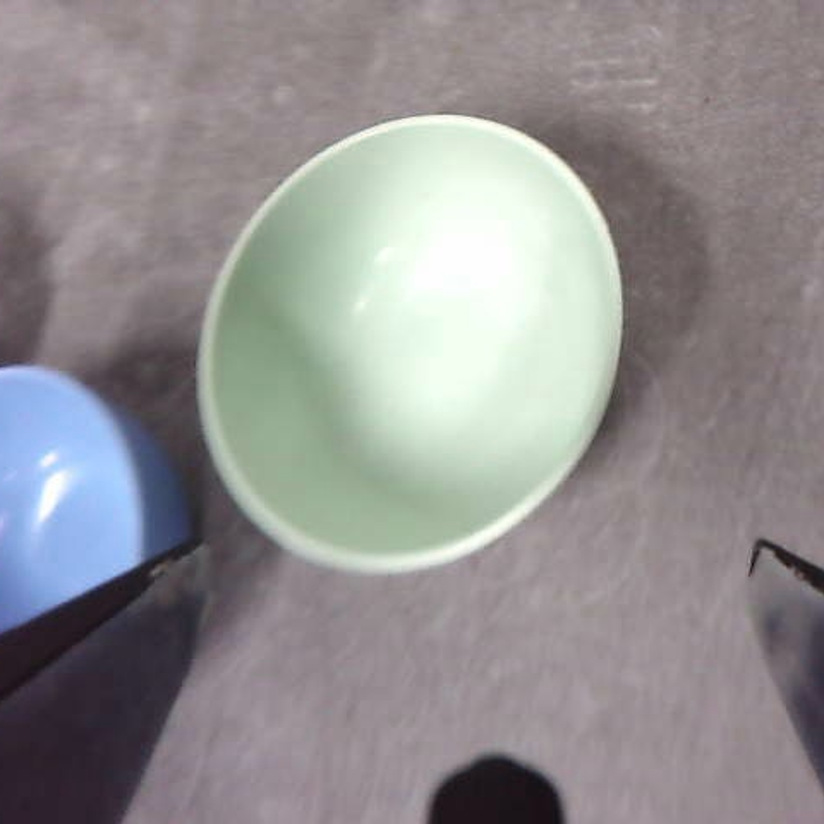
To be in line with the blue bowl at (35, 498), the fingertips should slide 0.189 m to the left.
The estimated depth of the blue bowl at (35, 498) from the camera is 0.329 m.
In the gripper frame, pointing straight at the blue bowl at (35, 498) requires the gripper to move down.
